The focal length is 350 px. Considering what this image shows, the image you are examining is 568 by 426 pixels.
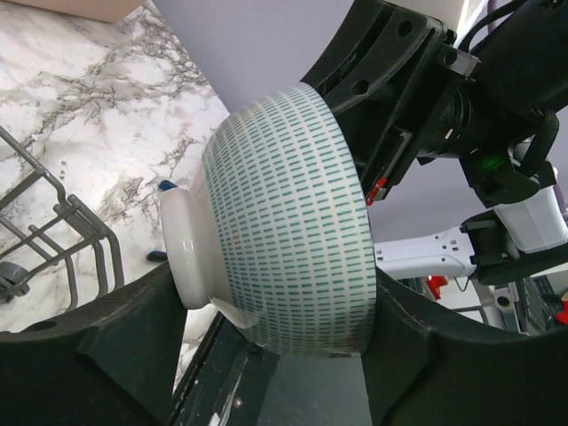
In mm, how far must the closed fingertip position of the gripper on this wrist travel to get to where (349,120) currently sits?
90

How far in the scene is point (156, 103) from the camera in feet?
1.801

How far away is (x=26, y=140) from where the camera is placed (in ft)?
1.206

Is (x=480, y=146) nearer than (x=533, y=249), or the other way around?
(x=480, y=146)

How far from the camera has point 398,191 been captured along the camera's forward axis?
752 mm

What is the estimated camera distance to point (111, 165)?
443mm

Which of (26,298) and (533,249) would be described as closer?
(26,298)

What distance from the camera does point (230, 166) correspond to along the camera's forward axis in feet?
0.356

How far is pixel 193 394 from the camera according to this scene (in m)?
0.427

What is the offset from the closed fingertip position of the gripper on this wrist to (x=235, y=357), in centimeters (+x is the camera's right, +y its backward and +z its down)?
(-6.8, -35.3, 18.4)

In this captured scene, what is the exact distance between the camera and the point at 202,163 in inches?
4.85

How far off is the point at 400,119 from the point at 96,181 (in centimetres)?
37.1

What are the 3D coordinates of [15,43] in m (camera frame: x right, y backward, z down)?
(-0.310, -0.394, -0.198)

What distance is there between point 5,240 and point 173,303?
305 mm

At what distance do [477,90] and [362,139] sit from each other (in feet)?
0.318

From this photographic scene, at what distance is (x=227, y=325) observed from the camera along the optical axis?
51.0 centimetres

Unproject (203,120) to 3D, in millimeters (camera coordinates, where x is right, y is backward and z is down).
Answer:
(-152, -634, -177)

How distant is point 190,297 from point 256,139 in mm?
59

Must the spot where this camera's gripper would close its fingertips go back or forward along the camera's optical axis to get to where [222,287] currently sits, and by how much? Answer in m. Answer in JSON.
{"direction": "back", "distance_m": 0.034}

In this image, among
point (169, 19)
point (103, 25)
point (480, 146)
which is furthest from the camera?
point (169, 19)

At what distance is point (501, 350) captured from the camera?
0.146 ft

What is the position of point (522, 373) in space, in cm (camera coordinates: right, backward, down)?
(2.9, -4.3, 1.9)

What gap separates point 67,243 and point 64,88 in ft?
0.658

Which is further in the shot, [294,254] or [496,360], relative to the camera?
[294,254]

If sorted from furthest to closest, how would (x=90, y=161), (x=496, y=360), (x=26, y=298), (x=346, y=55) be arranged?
1. (x=90, y=161)
2. (x=26, y=298)
3. (x=346, y=55)
4. (x=496, y=360)

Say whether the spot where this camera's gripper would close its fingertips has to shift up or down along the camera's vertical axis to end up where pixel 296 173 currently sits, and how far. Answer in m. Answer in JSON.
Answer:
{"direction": "up", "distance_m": 0.031}

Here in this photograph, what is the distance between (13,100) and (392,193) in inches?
25.91
